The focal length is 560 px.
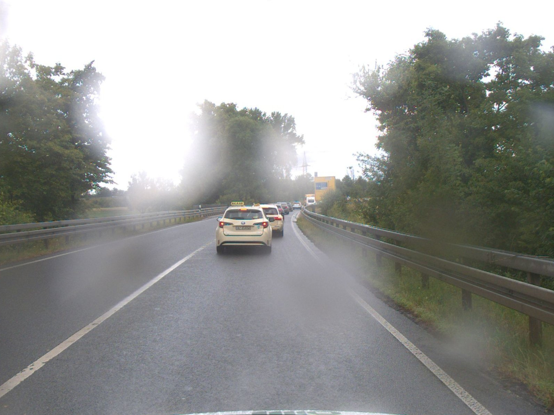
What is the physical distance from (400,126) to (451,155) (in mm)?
10330

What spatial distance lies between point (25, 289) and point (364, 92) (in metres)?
19.9

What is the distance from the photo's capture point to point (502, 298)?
625 centimetres

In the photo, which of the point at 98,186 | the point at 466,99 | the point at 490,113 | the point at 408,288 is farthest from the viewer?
the point at 98,186

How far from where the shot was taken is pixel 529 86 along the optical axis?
16370 mm

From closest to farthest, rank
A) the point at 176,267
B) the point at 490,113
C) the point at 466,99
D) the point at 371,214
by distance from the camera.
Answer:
1. the point at 176,267
2. the point at 490,113
3. the point at 466,99
4. the point at 371,214

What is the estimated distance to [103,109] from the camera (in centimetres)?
2881

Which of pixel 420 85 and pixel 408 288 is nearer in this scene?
pixel 408 288

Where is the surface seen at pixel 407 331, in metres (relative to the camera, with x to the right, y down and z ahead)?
(1.62, 1.46, 6.97)

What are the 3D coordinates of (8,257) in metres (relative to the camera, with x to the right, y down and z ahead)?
(-7.39, 1.30, 15.26)

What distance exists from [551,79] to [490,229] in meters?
6.49

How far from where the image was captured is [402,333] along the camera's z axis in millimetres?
6849

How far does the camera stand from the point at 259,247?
56.3ft

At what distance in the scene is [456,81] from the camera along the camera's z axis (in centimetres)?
1733

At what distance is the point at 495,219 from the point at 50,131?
20.1 metres

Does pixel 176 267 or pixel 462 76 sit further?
pixel 462 76

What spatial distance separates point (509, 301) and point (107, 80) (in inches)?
1045

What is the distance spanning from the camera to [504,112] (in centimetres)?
1617

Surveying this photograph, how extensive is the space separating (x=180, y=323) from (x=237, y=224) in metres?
9.76

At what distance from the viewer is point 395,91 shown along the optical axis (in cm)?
2259

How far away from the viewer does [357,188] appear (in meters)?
25.8

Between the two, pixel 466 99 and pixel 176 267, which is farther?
pixel 466 99

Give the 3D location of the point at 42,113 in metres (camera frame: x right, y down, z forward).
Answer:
(-10.84, -4.16, 25.66)
